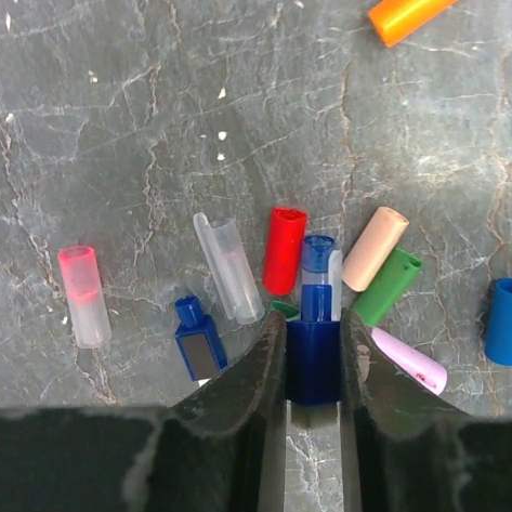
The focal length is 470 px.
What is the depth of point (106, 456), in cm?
3.4
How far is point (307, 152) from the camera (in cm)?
16.0
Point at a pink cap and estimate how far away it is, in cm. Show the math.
Location: (76, 257)
Opposite edges: (74, 246), (95, 346)
Size in pixels = sqrt((95 - 74)**2 + (346 - 246)**2) = 102 px
Physical size ~ 4.0 cm
Depth = focal length * physical size / size in pixels = 470 * 4.0 / 102 = 18.4 cm
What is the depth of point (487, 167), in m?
0.162
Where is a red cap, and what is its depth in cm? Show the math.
Location: (286, 219)
Opposite edges: (277, 295), (290, 208)
Size in pixels = sqrt((290 - 277)**2 + (295 - 208)**2) = 88 px
Physical size ~ 3.2 cm
Depth = focal length * physical size / size in pixels = 470 * 3.2 / 88 = 17.1 cm
